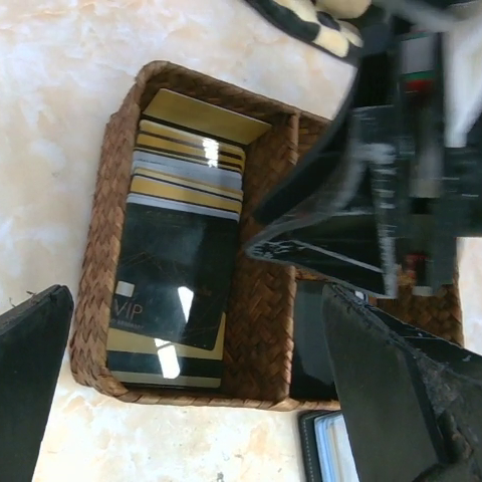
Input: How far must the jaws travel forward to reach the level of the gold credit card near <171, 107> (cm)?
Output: 17.7 centimeters
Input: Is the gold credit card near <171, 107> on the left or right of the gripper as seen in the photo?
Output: left
